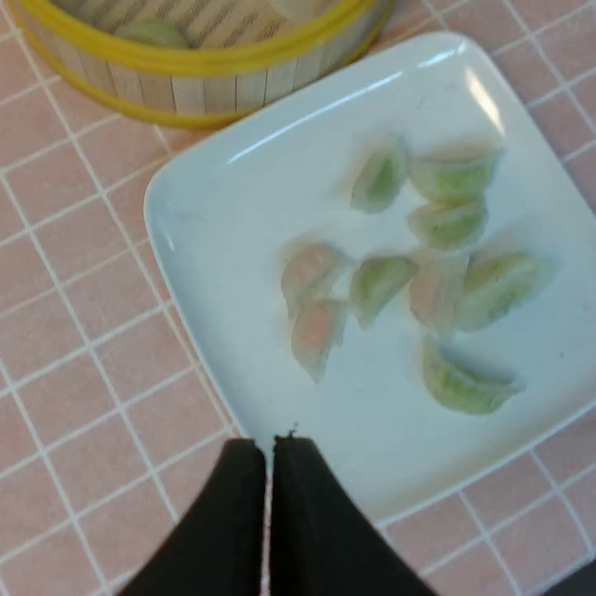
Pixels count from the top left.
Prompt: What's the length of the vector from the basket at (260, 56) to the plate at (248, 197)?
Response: 8.1 centimeters

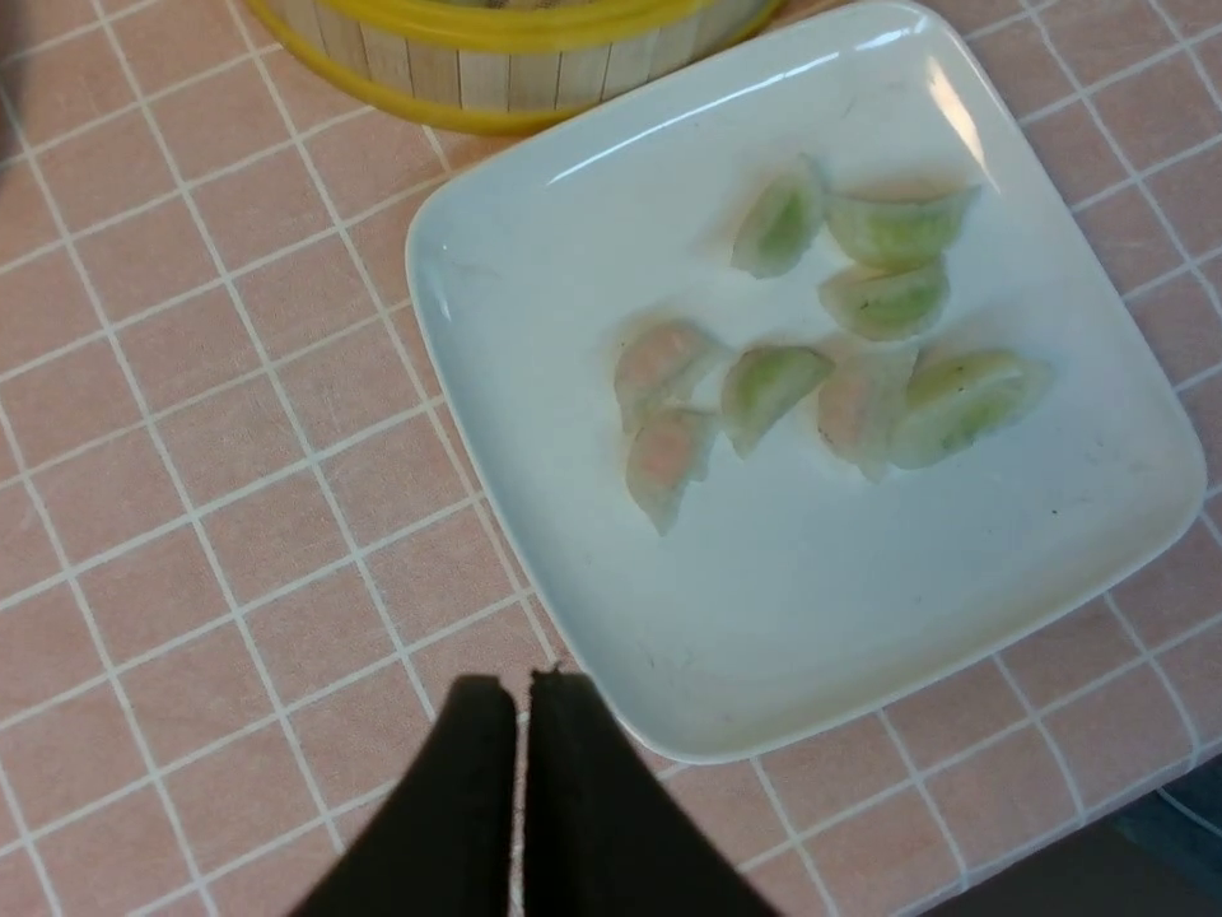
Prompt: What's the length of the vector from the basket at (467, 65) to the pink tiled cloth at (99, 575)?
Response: 22.2 centimeters

